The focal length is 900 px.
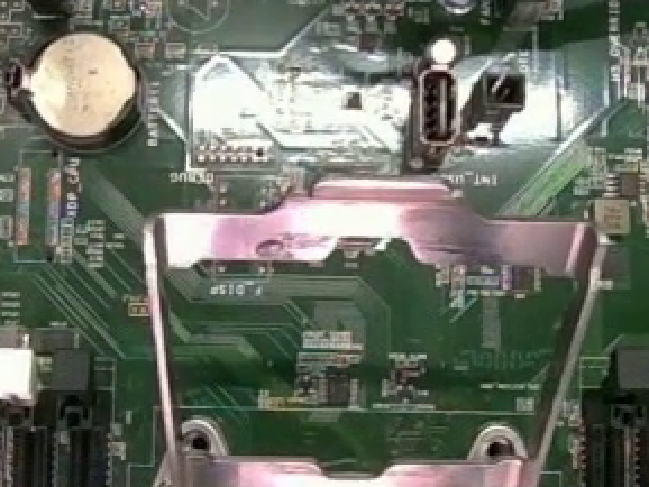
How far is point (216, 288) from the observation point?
167 mm

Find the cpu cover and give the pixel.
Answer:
(369, 218)

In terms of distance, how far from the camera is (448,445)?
16.3cm

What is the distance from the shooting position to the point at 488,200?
0.171 meters

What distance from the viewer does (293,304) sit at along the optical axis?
167 mm

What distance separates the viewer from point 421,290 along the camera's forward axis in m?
0.168

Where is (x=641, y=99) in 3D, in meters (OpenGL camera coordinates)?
(0.061, 0.027, -0.176)

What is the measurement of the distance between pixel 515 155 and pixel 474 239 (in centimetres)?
1.9

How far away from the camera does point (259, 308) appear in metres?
0.166

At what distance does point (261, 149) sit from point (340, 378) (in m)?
0.046

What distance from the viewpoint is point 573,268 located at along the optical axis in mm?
168

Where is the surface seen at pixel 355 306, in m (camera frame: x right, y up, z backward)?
(0.006, -0.012, -0.167)

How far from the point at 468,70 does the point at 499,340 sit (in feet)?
0.171

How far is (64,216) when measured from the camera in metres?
0.168

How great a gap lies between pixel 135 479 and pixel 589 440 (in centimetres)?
8.4
